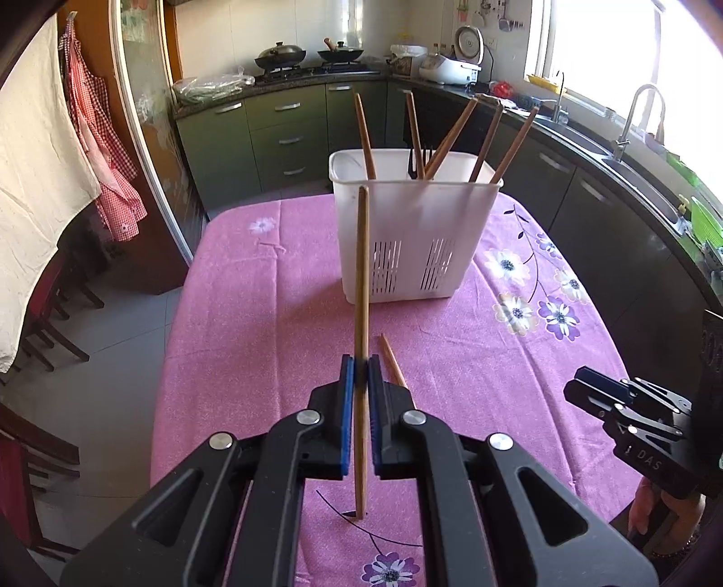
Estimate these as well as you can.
Tell me which of the surface at [283, 161] and the surface at [542, 375] sits nearer to the lens. Reply in plain English.
The surface at [542, 375], I think.
Tell me which of the surface at [177, 119] and the surface at [325, 105] sits nearer to the lens. Reply in plain English.
The surface at [177, 119], I think.
Tell me which of the surface at [491, 159] and the surface at [448, 393] sits nearer to the lens. Reply in plain English.
The surface at [448, 393], I think.
What's the depth to the surface at [254, 330]? Reply in plain English.
About 29.5 cm.
distance from the surface at [254, 330] to the surface at [448, 393]? Reply in plain English.
Around 21.7 cm, point to point.
